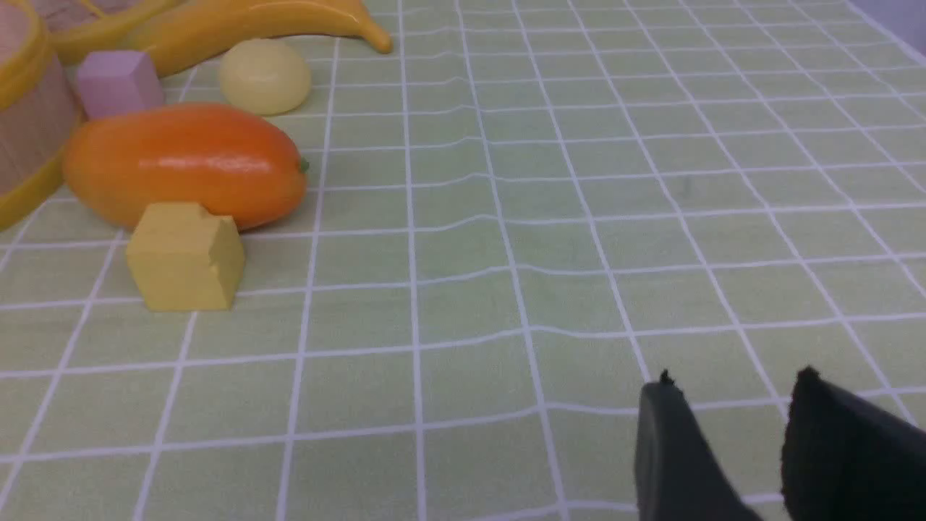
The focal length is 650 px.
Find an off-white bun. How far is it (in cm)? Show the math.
Pixel: (265, 74)
Opposite edges: (218, 77), (310, 77)
Span in pixels = 310 - 218 = 92 px
True span ~ 5.5 cm
Depth = focal length * true span / span in pixels = 650 * 5.5 / 92 = 38.9 cm
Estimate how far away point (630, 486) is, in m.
0.237
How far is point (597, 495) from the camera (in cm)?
23.5
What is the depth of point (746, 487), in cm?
23.8
